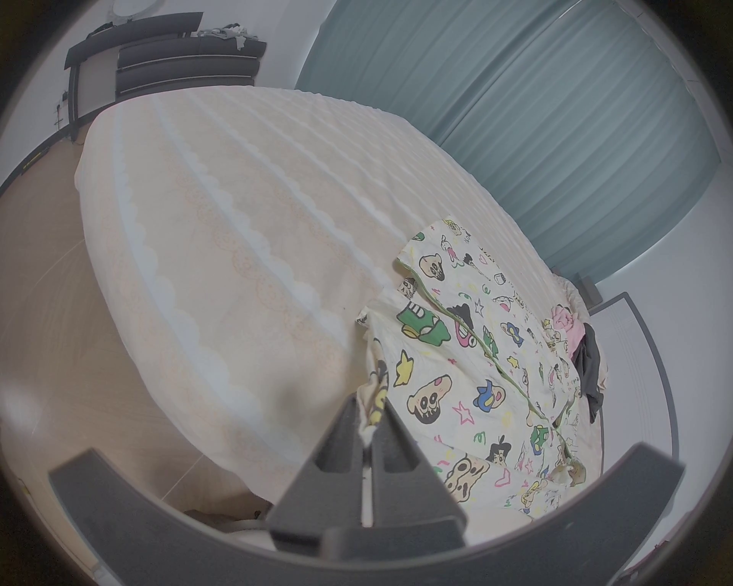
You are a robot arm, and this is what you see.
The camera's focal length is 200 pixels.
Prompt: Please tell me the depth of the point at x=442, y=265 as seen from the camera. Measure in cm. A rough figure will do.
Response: About 26 centimetres from the camera.

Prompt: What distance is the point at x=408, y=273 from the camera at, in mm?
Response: Approximately 212 millimetres.

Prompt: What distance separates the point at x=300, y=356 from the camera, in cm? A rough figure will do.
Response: 12 centimetres, roughly.

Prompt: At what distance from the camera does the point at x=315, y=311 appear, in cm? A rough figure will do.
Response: Its depth is about 14 centimetres.

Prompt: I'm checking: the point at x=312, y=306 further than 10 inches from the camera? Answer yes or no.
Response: no

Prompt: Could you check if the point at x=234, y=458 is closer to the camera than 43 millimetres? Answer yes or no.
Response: no

